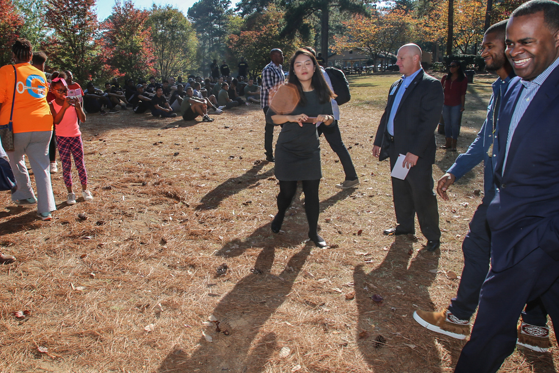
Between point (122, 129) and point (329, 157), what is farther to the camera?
point (122, 129)

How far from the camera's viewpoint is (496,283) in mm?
2188

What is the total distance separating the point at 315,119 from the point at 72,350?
3095 millimetres

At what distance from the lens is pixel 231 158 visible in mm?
8825

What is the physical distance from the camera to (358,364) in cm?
294

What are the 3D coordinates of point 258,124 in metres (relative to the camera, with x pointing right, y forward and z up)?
(-0.79, 13.48, 2.26)

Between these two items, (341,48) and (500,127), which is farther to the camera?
(341,48)

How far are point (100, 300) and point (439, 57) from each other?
59499 millimetres

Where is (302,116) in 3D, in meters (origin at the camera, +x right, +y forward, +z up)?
(0.24, 4.02, 0.76)

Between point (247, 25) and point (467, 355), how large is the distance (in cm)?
4843

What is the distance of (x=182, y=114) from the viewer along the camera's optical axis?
13.9 metres

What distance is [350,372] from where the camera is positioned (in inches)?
113

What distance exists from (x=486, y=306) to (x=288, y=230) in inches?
125

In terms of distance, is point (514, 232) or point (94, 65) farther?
point (94, 65)

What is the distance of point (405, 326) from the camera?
134 inches

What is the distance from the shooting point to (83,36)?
75.6 ft

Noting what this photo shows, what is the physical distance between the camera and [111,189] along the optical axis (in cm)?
658

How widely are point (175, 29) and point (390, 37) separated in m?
24.7

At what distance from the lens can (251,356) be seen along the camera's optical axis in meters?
2.99

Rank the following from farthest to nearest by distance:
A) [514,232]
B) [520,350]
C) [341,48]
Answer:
[341,48]
[520,350]
[514,232]

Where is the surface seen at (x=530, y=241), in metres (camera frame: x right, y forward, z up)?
(1.28, 2.03, -0.27)

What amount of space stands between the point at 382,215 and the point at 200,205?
111 inches

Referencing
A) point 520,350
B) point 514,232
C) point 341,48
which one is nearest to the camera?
point 514,232
